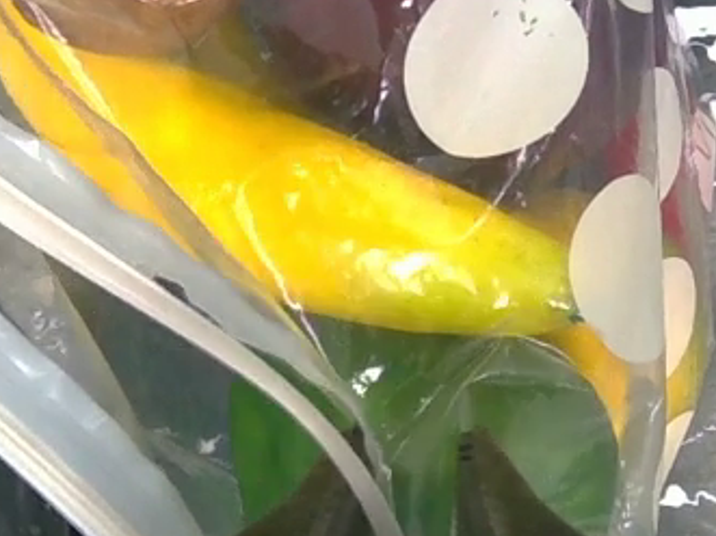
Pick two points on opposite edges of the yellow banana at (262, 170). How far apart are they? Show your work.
Real span ≈ 2.1 cm
Endpoints: (225, 249), (288, 116)
Span in the image = √((288 − 225)² + (249 − 116)²) = 147 px
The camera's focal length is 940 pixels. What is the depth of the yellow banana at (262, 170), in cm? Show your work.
Distance from the camera = focal length × real span ÷ span in the image = 940 × 2.1 ÷ 147 = 13.4 cm
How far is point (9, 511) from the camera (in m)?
0.346
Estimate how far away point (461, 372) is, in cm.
14.0
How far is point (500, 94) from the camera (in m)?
0.136
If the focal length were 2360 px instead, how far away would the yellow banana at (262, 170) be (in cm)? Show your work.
Distance from the camera = focal length × real span ÷ span in the image = 2360 × 2.1 ÷ 147 = 33.7 cm
